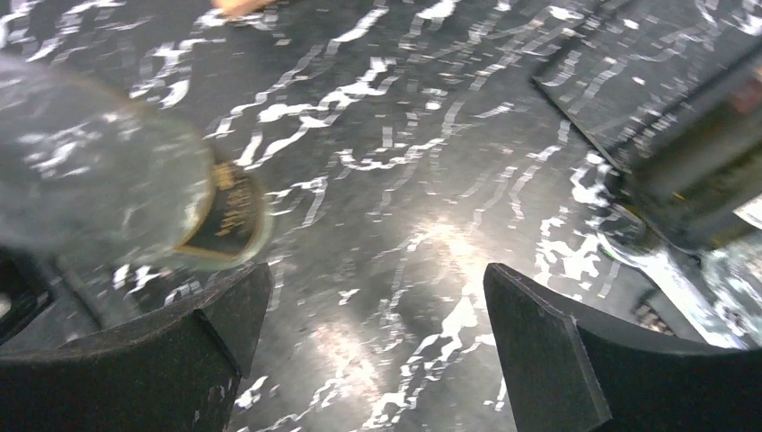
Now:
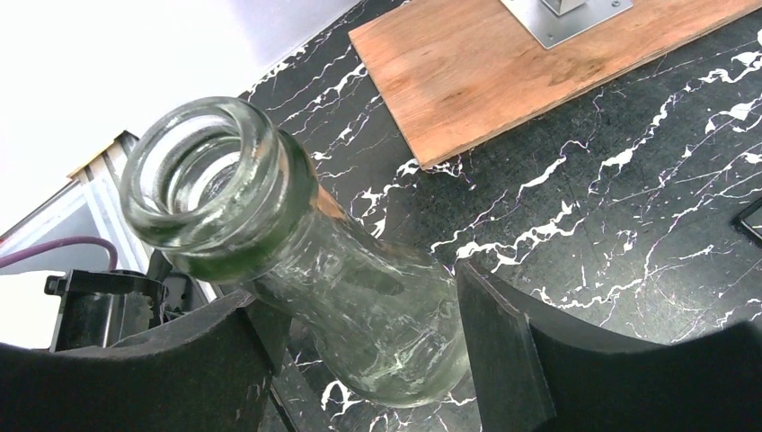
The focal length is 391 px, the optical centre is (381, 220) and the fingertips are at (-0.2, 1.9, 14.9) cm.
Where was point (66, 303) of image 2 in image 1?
out of view
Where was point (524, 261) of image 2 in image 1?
[333, 123]
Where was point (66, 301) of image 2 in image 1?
out of view
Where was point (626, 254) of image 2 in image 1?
[432, 113]
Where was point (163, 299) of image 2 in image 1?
out of view
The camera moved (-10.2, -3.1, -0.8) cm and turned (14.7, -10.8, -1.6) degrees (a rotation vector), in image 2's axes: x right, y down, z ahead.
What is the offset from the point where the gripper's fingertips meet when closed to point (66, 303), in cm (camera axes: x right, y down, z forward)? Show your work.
Match in image 1: out of view, so can't triangulate
Depth ≈ 24.4 cm
Right of the camera ≈ -20.0 cm
Down from the camera ≈ 5.3 cm
From the fingertips = (right, down, depth) - fingertips = (-20.0, 5.3, 24.4) - (-0.2, 1.9, 14.9) = (-19.8, 3.4, 9.5) cm
Between the fingers? no
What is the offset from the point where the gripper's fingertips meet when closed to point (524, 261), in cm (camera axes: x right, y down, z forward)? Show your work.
Match in image 1: (333, 123)
Lens distortion: small
With the camera's turn undone = (333, 123) rotated by (-14.7, 10.8, 1.6) degrees = (409, 225)
Disparity in x = 409 - 524 = -115 px
Pixels from centre = 409 - 381 = 28 px
Depth = (focal length × move right - pixels from centre × move ahead) / disparity = (391 × (-10.2) - 28 × (-0.8)) / (-115) = (-3988.2 - (-22.4)) / (-115) = -3965.8 / (-115) = 34.5 cm
Right of the camera = (x - centre x) × depth / focal length = (524 - 381) × 34.5 / 391 = 12.6 cm
Down from the camera = (y - centre y) × depth / focal length = (261 - 220) × 34.5 / 391 = 3.6 cm
From the fingertips = (right, down, depth) - fingertips = (12.6, 3.6, 34.5) - (-0.2, 1.9, 14.9) = (12.8, 1.7, 19.6) cm
Between the fingers? no
